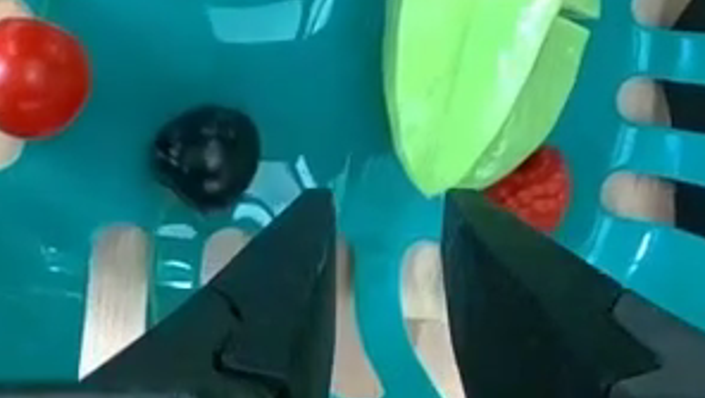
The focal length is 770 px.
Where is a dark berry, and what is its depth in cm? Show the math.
Location: (208, 148)
Edge pixels: (164, 124), (249, 181)
Apparent span = sqrt((249 - 164)^2 + (181 - 124)^2) = 102 px
True span ≈ 2.4 cm
Depth = focal length * true span / apparent span = 770 * 2.4 / 102 = 18.1 cm
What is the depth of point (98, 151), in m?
0.182
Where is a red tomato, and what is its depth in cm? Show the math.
Location: (32, 60)
Edge pixels: (30, 20), (30, 137)
Apparent span = 137 - 20 = 117 px
True span ≈ 2.4 cm
Depth = focal length * true span / apparent span = 770 * 2.4 / 117 = 15.8 cm
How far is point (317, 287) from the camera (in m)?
0.076
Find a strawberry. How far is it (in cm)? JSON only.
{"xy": [529, 194], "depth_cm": 19.3}
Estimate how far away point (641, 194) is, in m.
0.221
